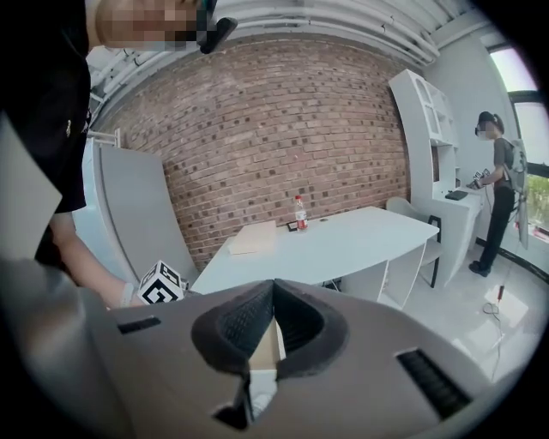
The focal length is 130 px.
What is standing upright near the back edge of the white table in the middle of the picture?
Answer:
A bottle with a red label
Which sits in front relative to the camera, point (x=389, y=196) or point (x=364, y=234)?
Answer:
point (x=364, y=234)
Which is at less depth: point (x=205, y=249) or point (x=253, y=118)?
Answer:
point (x=253, y=118)
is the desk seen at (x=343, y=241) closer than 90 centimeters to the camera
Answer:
yes
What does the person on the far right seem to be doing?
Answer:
Standing and working at a white desk
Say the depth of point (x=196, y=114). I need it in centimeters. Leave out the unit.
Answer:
73.4
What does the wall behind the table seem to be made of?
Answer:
Brick
